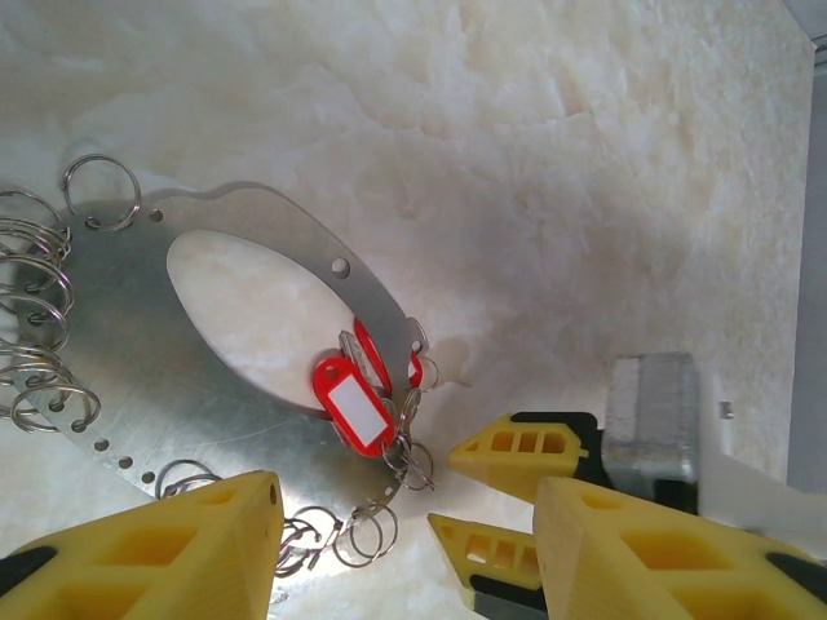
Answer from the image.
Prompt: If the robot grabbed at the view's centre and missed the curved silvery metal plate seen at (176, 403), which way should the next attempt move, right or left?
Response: Left.

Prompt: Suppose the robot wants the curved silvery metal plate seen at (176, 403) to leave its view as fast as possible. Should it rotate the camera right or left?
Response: Right.

